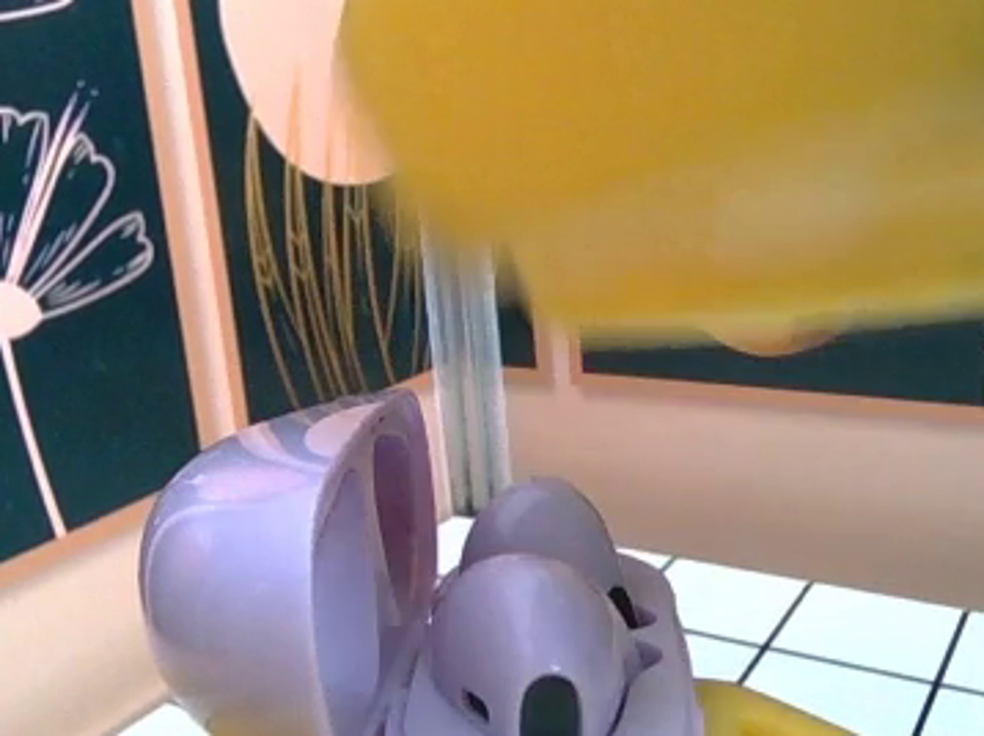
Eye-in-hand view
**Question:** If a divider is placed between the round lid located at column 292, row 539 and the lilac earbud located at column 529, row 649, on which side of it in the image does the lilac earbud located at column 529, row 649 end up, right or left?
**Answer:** right

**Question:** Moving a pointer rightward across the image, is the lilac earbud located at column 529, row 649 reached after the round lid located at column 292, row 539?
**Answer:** yes

